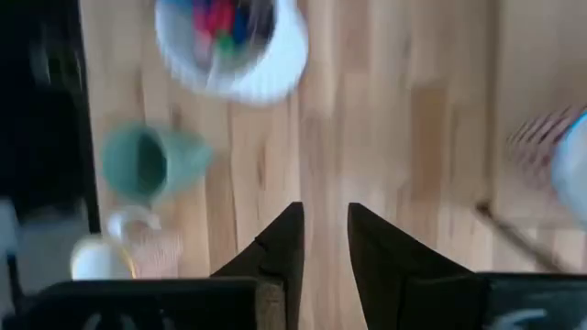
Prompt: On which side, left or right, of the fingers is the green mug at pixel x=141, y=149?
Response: left

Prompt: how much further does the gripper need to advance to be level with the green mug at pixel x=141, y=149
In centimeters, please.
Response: approximately 25.6 cm

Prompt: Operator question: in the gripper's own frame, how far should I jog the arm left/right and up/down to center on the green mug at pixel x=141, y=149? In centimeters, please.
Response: left by 20.8 cm, down by 5.5 cm

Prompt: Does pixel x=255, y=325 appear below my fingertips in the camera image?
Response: yes

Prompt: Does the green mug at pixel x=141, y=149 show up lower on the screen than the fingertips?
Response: no

